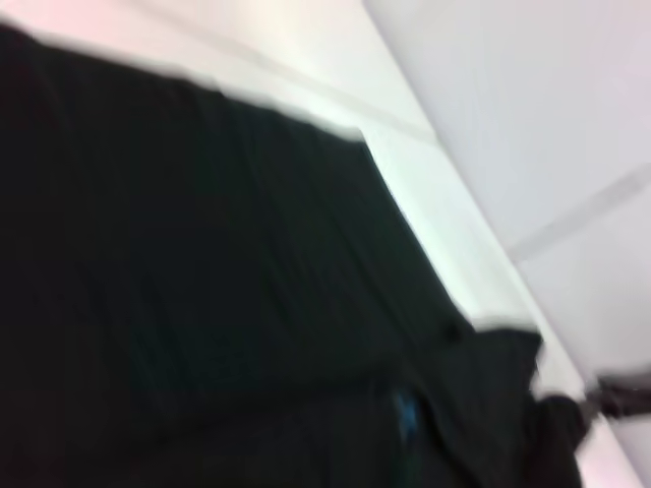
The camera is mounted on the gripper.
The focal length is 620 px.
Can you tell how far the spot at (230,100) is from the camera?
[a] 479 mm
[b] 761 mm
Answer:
a
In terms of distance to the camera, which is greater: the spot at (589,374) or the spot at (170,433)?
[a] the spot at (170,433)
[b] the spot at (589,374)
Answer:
b
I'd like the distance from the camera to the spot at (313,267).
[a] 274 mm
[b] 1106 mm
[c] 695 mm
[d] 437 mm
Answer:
d
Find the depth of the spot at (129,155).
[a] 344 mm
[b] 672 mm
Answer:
a
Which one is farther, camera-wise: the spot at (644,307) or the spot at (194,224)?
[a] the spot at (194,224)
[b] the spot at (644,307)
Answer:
b
